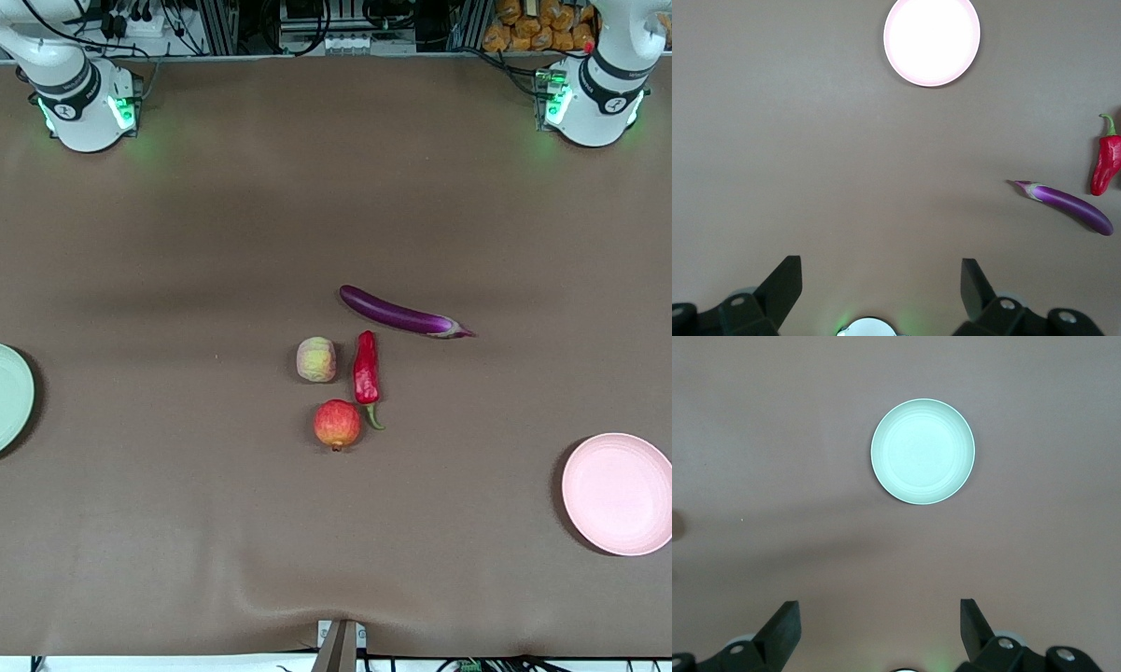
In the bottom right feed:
estimated width of the empty green plate seen at (x=922, y=451): 22.5cm.
depth reading for the empty green plate seen at (x=922, y=451): 59.6cm.
